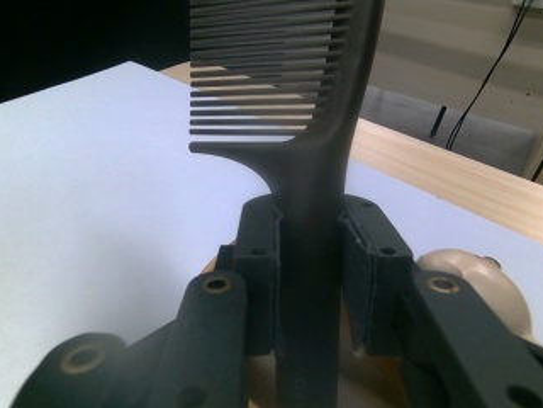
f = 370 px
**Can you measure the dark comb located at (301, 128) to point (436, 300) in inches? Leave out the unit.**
2.4

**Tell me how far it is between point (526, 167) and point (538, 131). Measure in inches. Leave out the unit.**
6.0

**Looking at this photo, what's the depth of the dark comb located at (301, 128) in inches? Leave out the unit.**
4.2

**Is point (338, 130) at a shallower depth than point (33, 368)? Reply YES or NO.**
YES

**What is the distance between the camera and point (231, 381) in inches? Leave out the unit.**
1.9

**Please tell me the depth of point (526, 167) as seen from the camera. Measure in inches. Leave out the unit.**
50.7

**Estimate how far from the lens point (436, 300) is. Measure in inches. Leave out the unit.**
2.6

